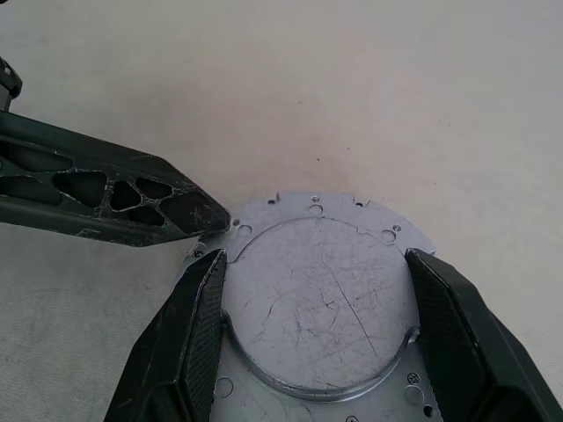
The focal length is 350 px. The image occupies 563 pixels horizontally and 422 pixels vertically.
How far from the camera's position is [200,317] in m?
0.073

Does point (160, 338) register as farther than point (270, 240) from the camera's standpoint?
No

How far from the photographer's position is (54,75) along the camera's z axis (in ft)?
0.620

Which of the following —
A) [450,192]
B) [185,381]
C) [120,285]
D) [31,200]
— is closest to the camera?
[185,381]

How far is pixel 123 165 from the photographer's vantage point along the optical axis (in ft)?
0.283

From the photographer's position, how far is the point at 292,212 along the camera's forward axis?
11.5 centimetres

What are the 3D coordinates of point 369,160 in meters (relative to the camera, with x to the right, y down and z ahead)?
(0.049, -0.025, 0.183)

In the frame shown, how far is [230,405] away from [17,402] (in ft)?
0.233

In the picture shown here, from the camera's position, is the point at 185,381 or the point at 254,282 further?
the point at 254,282

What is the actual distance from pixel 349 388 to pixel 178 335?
0.042 metres

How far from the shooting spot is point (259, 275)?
9.9 cm

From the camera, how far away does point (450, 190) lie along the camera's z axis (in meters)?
0.176

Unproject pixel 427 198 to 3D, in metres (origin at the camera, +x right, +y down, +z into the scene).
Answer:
(0.074, -0.005, 0.171)

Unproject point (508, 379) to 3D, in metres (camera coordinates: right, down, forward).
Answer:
(0.040, 0.030, 0.060)

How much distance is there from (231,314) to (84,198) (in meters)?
0.048

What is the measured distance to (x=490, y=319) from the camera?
2.75 inches

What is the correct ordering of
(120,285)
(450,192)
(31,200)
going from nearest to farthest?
(31,200) → (120,285) → (450,192)

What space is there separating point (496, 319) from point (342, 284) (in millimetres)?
37

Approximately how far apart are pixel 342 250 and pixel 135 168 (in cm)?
6.1

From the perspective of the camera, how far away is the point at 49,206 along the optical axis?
3.33 inches

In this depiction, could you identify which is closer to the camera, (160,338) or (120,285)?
(160,338)

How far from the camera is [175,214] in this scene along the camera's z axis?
0.329 ft
